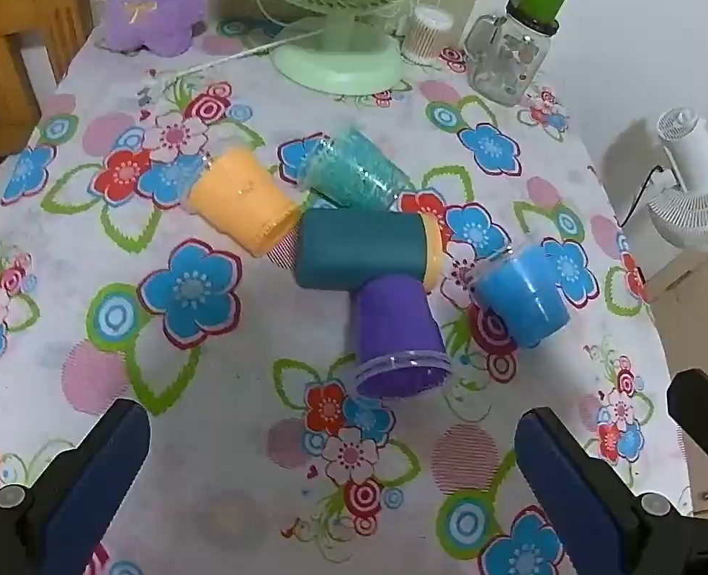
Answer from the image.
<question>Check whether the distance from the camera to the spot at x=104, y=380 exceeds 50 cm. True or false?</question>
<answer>False.</answer>
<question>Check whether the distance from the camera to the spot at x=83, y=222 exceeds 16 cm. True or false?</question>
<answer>True.</answer>
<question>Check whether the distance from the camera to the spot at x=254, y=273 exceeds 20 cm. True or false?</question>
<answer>True.</answer>
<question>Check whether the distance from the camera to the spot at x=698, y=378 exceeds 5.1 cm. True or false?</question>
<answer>True.</answer>
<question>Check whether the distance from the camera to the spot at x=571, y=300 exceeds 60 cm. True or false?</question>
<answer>False.</answer>
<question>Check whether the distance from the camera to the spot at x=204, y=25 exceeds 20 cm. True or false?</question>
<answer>True.</answer>
